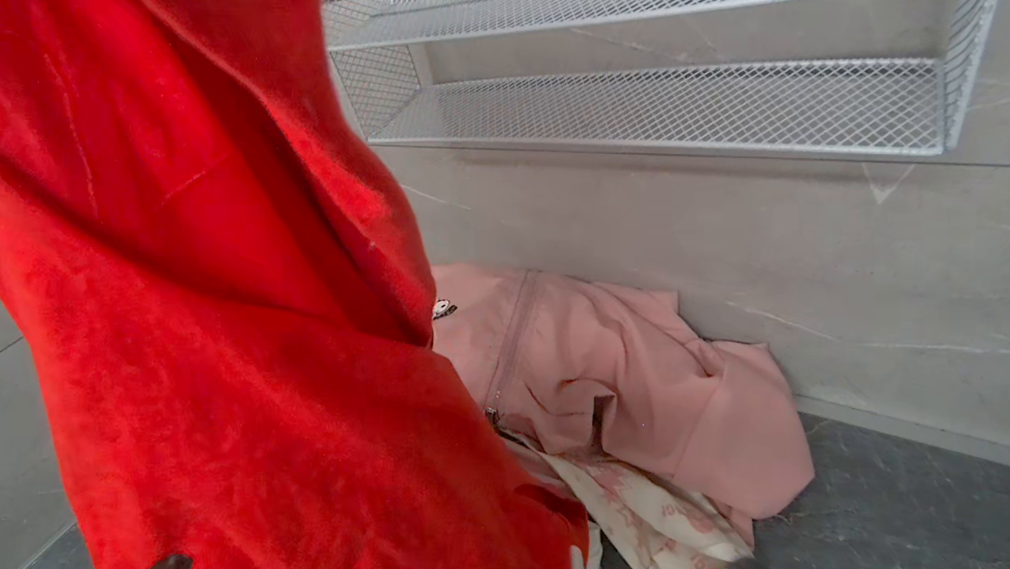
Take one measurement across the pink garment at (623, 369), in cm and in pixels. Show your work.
True span ≈ 17.2 cm
Edge pixels: (587, 452), (658, 291)
Span in pixels = sqrt((658 - 587)^2 + (452 - 291)^2) = 176 px
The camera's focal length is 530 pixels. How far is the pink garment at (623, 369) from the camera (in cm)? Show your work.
Depth = focal length * true span / span in pixels = 530 * 17.2 / 176 = 51.8 cm
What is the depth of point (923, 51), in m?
0.346
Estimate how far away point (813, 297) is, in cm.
47.3
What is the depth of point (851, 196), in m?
0.414
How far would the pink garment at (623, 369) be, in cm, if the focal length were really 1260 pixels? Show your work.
Depth = focal length * true span / span in pixels = 1260 * 17.2 / 176 = 123.1 cm
